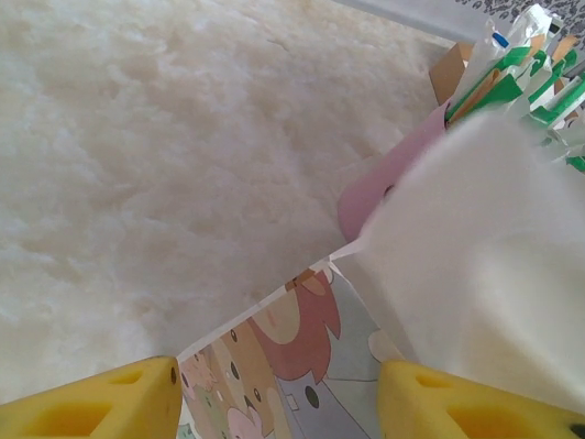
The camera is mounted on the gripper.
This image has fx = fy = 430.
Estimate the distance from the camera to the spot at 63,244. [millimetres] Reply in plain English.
That's 325 millimeters.

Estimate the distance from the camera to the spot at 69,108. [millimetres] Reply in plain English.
That's 374 millimeters.

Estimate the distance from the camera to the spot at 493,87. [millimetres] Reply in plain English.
That's 270 millimeters.

